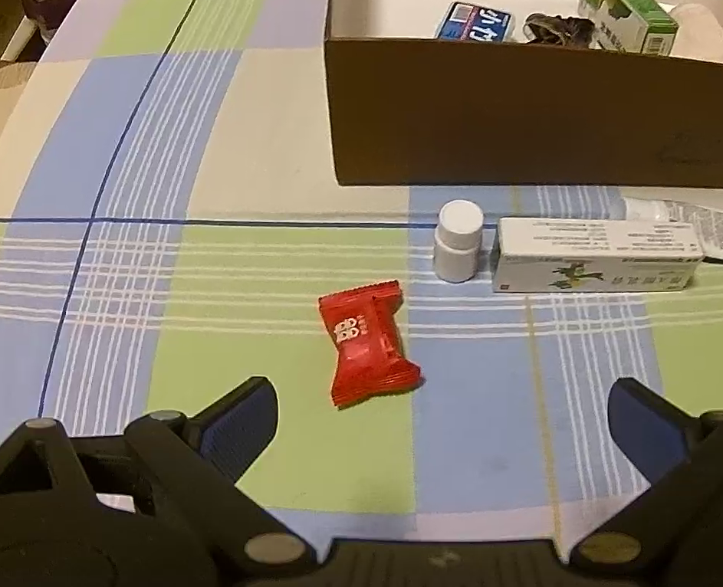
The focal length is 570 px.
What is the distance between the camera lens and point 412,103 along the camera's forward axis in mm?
304

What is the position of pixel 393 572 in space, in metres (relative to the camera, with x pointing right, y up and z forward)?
(0.003, -0.032, 0.059)

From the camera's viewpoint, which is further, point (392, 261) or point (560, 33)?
point (560, 33)

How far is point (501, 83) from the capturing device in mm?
286

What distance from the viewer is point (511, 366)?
1.024ft

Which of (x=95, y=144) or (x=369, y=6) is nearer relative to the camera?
(x=95, y=144)

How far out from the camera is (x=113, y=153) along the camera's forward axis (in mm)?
395

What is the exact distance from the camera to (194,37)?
17.80 inches

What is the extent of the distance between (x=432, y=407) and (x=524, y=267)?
9.4 cm

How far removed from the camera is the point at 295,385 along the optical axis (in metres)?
0.311

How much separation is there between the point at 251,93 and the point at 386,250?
17.5cm

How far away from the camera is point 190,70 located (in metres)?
0.432

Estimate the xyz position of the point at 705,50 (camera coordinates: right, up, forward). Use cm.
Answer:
(28.1, 20.0, 37.9)

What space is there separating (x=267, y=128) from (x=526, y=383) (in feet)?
0.824

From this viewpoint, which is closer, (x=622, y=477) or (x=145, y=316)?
(x=622, y=477)

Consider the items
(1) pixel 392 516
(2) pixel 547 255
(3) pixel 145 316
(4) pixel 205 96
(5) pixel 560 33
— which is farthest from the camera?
(4) pixel 205 96

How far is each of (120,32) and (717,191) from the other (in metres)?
0.533

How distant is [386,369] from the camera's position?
29.3 centimetres

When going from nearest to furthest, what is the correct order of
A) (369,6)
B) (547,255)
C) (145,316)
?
(547,255)
(145,316)
(369,6)

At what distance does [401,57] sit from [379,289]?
130mm

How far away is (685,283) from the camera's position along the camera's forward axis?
1.083 ft

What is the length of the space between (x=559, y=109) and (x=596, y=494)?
0.713 feet

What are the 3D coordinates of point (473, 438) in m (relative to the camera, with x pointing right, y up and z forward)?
(0.058, -0.078, 0.293)
